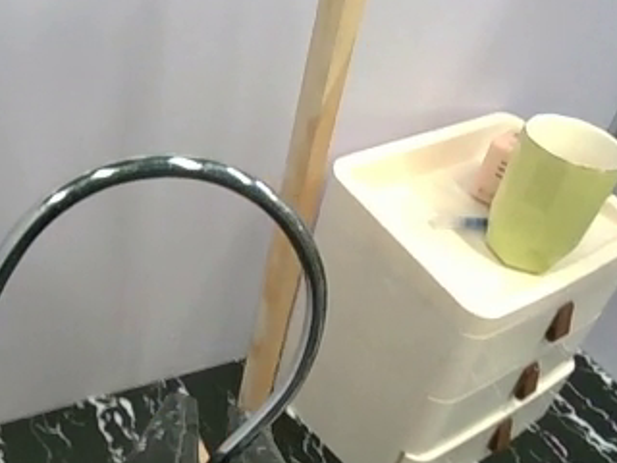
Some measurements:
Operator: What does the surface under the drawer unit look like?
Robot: It is a black surface with white marble-like veins.
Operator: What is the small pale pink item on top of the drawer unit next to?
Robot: The yellow-green cup
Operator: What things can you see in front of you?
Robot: I can see a white drawer unit with brown handles, a yellow-green cup, a small pink item, a small blue-and-clear item, a wooden post and a curved shiny dark tube.
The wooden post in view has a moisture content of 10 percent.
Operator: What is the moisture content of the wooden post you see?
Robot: 10 percent
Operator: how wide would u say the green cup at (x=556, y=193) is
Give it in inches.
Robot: Best guess: 3.0 in.
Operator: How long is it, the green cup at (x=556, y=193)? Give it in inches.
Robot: Around 5.1 in long.
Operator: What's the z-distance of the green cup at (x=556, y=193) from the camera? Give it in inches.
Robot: It's about 22.9 in away.
